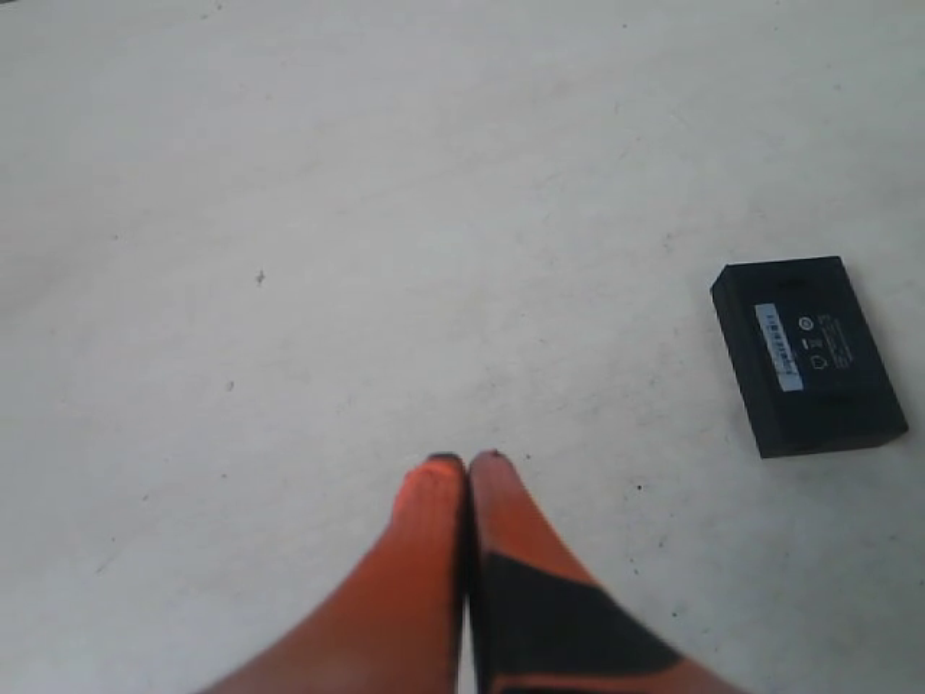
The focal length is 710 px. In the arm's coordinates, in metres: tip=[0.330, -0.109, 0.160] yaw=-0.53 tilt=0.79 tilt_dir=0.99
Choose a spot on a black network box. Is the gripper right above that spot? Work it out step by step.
Black network box: pixel (814, 382)
Going straight down, the gripper lands at: (444, 581)
Gap right in the image: about 0.151 m
Gap up in the image: about 0.076 m
Image right, in the arm's axes = (cos(yaw), sin(yaw)) = (cos(-0.53), sin(-0.53)) = (0.863, -0.506)
Image up, in the arm's axes = (-sin(yaw), cos(yaw)) = (0.506, 0.863)
Move = gap right * image right + gap up * image up = 0.151 * (0.863, -0.506) + 0.076 * (0.506, 0.863) = (0.169, -0.011) m
Goal = tip + move = (0.330, -0.109) + (0.169, -0.011) = (0.499, -0.120) m
Distance to move = sqrt(0.169^2 + (-0.011)^2) = 0.169 m
Lined up (within 0.02 m)? 0.169 >= 0.02, so no
